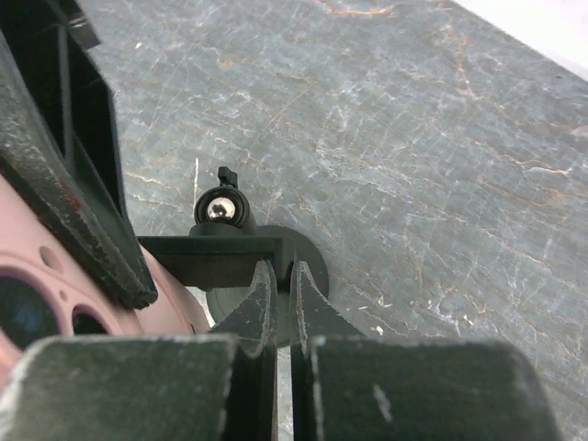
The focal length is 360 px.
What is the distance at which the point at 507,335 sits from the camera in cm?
29.9

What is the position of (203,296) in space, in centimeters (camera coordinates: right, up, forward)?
(-8.3, -7.0, 33.6)

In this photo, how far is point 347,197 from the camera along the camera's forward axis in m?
0.358

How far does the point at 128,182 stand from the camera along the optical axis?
388 mm

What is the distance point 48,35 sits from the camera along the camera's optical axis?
0.315 ft

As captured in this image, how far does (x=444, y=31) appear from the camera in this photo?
1.394 ft

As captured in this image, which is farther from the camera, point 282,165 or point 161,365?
point 282,165

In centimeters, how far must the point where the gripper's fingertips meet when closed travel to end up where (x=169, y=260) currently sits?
5.0

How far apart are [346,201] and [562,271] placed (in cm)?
20.0

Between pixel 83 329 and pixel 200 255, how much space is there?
0.078 metres

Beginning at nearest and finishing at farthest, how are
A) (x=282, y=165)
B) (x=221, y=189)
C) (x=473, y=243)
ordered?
(x=221, y=189) → (x=473, y=243) → (x=282, y=165)

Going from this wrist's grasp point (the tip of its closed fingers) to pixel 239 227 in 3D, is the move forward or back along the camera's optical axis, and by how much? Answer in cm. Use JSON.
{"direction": "forward", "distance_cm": 2.1}

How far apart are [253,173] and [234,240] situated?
23.8 centimetres

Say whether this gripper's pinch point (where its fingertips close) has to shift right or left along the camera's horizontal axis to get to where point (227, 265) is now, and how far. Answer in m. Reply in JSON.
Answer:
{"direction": "left", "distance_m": 0.026}

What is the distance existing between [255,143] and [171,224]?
124 mm

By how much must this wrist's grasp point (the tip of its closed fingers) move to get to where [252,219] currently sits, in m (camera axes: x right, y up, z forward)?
(-0.018, 0.022, 0.033)

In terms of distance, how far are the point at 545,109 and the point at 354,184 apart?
0.720 ft

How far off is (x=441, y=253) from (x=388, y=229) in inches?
2.07

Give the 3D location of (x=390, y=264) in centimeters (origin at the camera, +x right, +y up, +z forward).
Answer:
(9.0, -3.9, 33.0)

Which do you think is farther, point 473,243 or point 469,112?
point 469,112

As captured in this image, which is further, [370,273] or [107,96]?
[370,273]

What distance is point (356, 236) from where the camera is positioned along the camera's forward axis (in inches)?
13.49

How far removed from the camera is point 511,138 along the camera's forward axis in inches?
14.39

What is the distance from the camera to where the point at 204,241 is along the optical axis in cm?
14.9

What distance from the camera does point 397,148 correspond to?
14.69 inches

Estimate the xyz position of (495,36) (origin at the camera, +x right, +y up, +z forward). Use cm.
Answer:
(23.8, 21.7, 41.6)

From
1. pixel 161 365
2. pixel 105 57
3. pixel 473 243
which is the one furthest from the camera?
pixel 105 57
